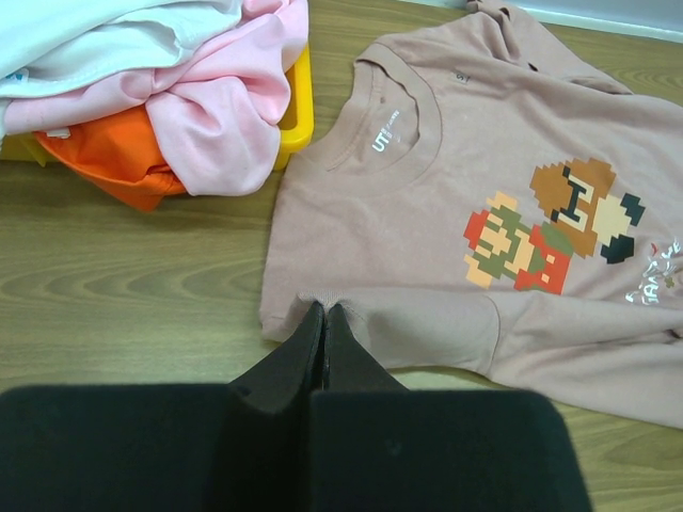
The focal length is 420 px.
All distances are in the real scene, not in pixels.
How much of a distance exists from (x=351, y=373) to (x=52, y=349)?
26.6 centimetres

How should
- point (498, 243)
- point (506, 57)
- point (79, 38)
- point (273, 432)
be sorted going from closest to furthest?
point (273, 432) → point (79, 38) → point (498, 243) → point (506, 57)

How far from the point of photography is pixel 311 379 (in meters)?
0.086

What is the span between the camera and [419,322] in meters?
0.294

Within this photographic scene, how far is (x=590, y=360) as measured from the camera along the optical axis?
337 mm

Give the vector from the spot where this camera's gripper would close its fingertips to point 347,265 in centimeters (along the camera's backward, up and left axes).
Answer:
(-17.7, 1.6, -0.9)

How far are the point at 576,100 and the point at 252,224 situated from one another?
1.139ft

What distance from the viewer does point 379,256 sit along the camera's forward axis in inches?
13.18

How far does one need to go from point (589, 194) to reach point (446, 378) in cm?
23.7

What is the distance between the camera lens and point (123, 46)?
23.1cm

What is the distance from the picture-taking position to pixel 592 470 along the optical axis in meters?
0.313

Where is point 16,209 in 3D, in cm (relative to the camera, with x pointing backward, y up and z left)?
(-29.1, 3.6, 23.1)

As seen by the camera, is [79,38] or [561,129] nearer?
[79,38]

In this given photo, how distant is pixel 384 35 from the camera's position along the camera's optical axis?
403mm

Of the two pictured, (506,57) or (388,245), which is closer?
(388,245)

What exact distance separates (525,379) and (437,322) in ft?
0.304

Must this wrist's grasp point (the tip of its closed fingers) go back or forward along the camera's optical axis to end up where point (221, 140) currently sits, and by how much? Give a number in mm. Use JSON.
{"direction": "forward", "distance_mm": 92}

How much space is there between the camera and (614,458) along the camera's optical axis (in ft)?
1.049

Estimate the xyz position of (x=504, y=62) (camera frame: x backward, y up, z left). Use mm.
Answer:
(-416, 200, -161)

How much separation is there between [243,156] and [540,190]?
280 millimetres

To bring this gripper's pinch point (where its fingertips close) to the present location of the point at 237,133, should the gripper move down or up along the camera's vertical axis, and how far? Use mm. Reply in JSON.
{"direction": "up", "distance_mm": 94}

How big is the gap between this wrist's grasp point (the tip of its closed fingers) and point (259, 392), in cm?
7.5

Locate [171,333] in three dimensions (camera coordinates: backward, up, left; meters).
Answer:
(-0.285, -0.050, 0.119)

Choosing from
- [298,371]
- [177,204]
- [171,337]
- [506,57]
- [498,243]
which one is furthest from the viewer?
[506,57]

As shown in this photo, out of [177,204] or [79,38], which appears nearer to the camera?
[79,38]

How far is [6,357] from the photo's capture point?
26.1 cm

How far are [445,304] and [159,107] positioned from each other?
230mm
